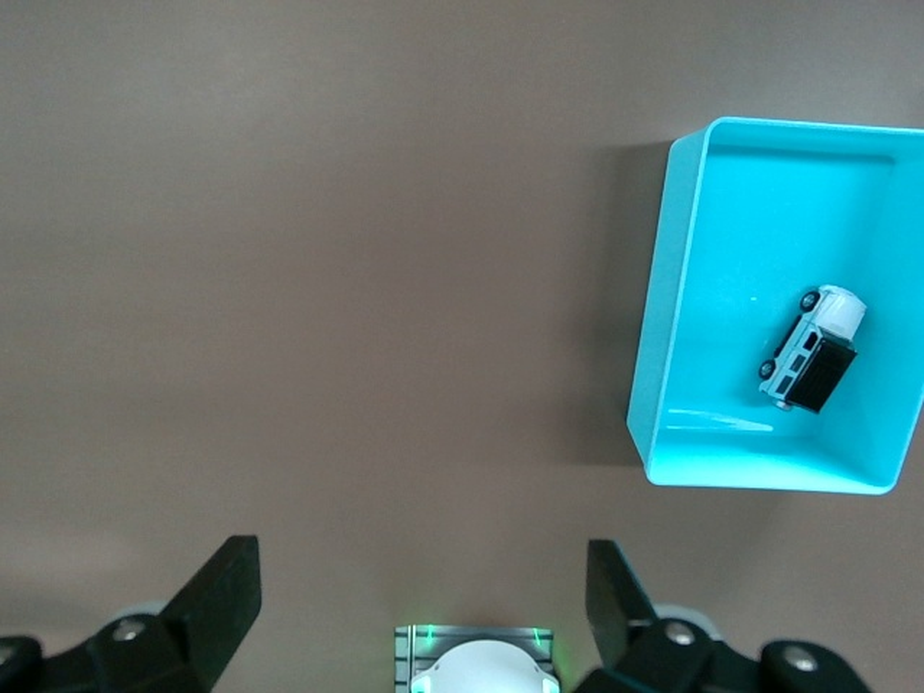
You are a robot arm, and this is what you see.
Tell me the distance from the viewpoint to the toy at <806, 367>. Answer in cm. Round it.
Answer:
54 cm
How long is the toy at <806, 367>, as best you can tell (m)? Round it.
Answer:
0.13 m
